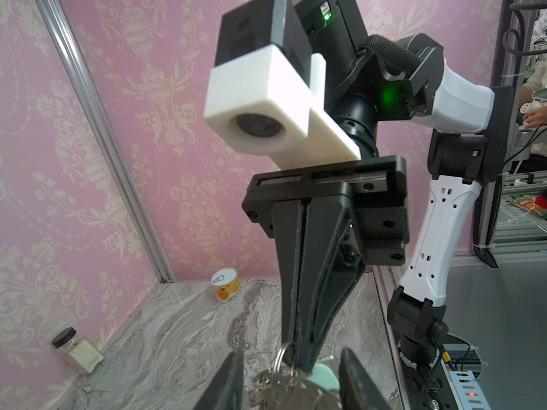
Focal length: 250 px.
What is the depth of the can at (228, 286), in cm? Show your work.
True size ≈ 8.6 cm
Edges: (220, 270), (234, 298)
Size in pixels = √((234 - 220)² + (298 - 270)²) = 31 px
Distance = focal length × true size / size in pixels = 250 × 8.6 / 31 = 69.4 cm
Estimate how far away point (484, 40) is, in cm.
52.3
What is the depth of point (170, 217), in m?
0.823
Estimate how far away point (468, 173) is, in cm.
38.3
